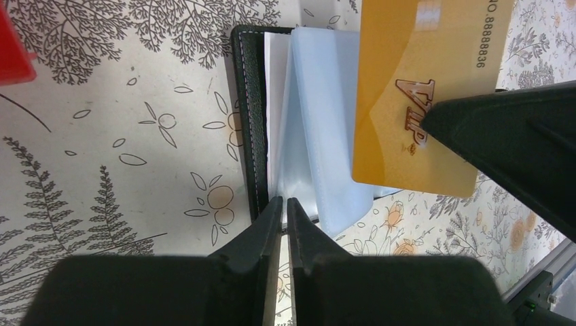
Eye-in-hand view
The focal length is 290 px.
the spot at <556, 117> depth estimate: 10.1 cm
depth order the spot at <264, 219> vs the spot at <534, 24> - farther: the spot at <534, 24>
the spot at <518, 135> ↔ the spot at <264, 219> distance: 10.0 cm
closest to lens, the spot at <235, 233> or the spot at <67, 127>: the spot at <67, 127>
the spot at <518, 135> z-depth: 10.7 cm
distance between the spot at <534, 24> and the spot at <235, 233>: 38.1 cm
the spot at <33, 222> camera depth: 10.1 cm
